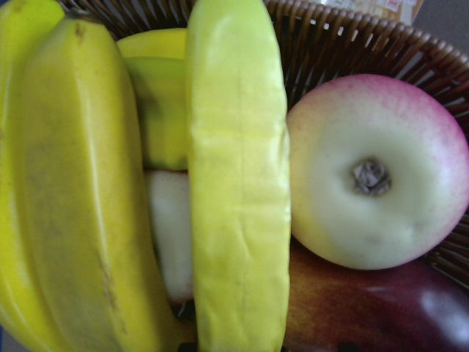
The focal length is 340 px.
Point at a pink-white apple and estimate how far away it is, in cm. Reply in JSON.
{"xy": [379, 154], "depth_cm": 11.6}
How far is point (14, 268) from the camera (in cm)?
12.9
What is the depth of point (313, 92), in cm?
13.8
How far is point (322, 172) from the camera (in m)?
0.123
